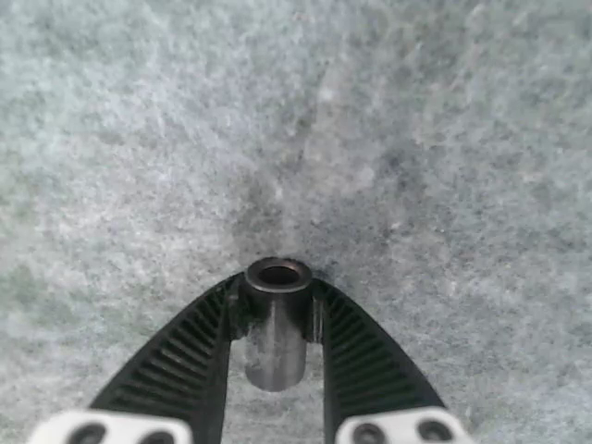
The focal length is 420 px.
Q1. Does the camera see the surface at (353,113) from a shorter distance than the surface at (124,426)?
A1. no

Q2. Find the distance between the surface at (561,159) and the surface at (487,139). Measure in meters.
A2. 0.020m

Q3. Find out if the surface at (561,159) is farther than 0.052m from the camera
A3. yes

Q4. Depth-wise, the surface at (586,427) or the surface at (487,139): which comes first?
A4. the surface at (487,139)

